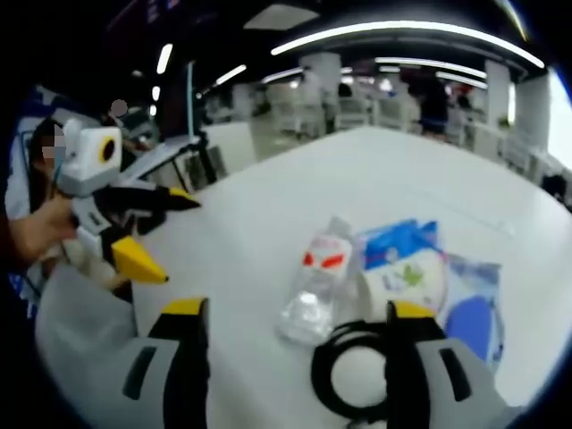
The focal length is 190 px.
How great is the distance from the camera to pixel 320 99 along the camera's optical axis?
2.827 meters

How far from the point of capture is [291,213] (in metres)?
0.358

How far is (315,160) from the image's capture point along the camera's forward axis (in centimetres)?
56.5

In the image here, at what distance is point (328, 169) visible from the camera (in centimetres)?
50.0

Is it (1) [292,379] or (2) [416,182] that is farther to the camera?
(2) [416,182]

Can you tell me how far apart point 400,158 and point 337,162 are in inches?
8.36

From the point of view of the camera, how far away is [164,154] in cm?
45.4

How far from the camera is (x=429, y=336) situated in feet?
0.172

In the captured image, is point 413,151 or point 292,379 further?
point 413,151

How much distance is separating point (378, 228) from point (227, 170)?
5.937 feet

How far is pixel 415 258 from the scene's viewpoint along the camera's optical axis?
0.527ft

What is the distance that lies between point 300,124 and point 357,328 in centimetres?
312.8

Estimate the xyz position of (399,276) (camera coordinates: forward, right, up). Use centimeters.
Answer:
(15.0, 9.6, -5.4)

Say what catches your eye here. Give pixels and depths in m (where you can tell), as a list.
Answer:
- blue-and-clear plastic pack (474, 313)
- bottle (317, 279): 0.181 m

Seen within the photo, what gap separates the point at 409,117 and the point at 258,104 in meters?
3.677

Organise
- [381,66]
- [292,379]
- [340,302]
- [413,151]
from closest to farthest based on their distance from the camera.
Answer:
1. [292,379]
2. [340,302]
3. [413,151]
4. [381,66]

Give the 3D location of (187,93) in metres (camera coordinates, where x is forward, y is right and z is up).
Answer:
(0.382, -0.298, 0.347)

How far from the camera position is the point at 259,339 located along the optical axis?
17.7 centimetres
